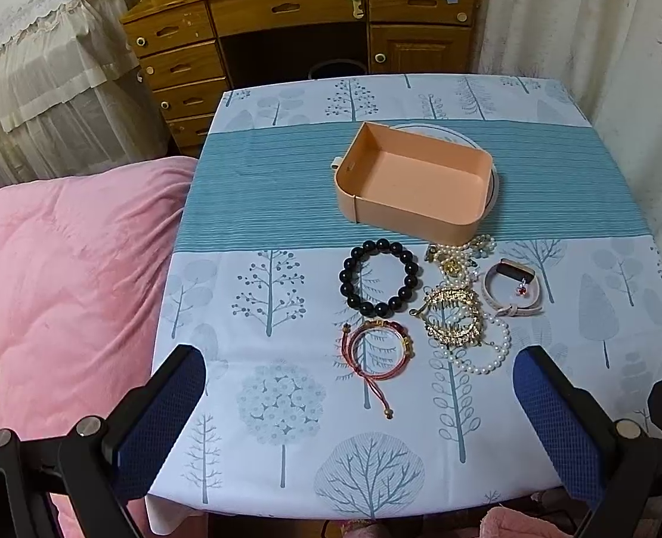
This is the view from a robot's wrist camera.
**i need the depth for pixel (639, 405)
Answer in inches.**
about 11.1 in

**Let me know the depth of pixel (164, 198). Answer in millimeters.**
about 687 mm

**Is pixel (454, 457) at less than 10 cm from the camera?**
no

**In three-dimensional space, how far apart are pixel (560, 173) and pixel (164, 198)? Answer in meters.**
about 0.719 m

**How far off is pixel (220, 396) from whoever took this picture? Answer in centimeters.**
about 35.7 cm

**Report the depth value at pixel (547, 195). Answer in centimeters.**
about 43.1 cm

